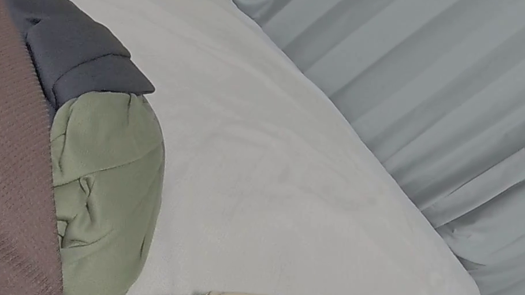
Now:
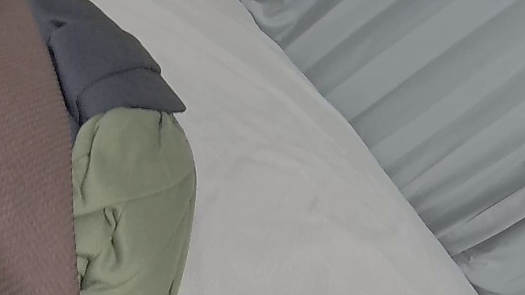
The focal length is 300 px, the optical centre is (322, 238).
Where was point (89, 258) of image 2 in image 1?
[68, 221]
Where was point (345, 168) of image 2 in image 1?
[321, 142]
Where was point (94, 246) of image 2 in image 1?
[71, 210]
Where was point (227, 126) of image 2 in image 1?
[198, 104]
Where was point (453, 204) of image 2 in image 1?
[435, 177]
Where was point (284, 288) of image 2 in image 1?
[253, 252]
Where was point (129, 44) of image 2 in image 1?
[99, 34]
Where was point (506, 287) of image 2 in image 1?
[490, 258]
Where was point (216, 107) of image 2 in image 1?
[188, 86]
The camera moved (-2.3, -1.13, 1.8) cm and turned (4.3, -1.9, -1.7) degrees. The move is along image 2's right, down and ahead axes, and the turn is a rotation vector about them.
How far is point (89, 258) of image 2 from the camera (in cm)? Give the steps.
Match in image 1: (68, 221)
Lens distortion: too large to triangulate
Depth by eye ≈ 10.4 cm
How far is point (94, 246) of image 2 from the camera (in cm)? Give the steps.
Match in image 1: (71, 210)
Lens distortion: too large to triangulate
Depth by eye ≈ 10.3 cm
